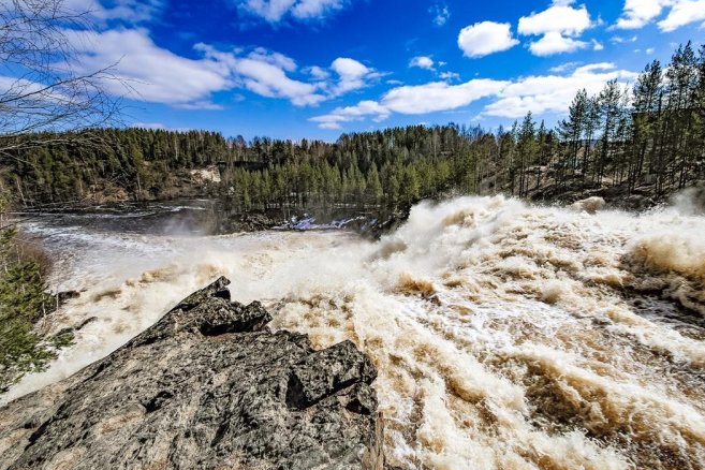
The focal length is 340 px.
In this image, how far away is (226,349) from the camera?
22.2 feet

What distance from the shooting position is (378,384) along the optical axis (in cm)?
798

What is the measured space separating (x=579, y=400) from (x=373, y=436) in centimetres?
478

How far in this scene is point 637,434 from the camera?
5956mm

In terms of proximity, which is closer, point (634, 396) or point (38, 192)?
point (38, 192)

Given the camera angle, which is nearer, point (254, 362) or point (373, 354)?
point (254, 362)

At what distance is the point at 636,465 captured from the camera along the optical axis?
18.2ft

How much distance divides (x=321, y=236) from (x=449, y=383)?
45.7m

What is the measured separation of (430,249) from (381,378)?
36.5 ft

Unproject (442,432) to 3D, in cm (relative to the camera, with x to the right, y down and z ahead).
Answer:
(179, 381, 662)

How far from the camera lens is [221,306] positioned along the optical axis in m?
8.14

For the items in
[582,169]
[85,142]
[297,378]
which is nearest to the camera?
[85,142]

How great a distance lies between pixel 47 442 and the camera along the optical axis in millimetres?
4940

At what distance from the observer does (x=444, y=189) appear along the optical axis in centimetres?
6029

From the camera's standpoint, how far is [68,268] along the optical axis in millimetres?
31368

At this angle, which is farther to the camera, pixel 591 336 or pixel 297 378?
pixel 591 336

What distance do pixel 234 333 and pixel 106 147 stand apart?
5.50 metres

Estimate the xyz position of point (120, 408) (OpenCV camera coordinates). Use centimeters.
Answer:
(-333, 250, 534)

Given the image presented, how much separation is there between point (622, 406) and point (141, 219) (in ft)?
226

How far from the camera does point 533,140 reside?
4850cm

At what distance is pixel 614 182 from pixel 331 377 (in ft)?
173

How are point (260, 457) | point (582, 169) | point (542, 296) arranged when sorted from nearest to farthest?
point (260, 457)
point (542, 296)
point (582, 169)

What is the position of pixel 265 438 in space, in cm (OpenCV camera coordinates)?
(-110, 264, 467)
